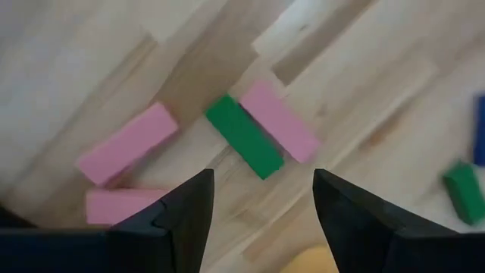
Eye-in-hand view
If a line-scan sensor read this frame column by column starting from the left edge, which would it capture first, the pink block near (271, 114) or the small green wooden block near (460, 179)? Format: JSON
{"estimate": "the pink block"}
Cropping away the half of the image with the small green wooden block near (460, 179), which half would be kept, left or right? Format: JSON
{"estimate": "left"}
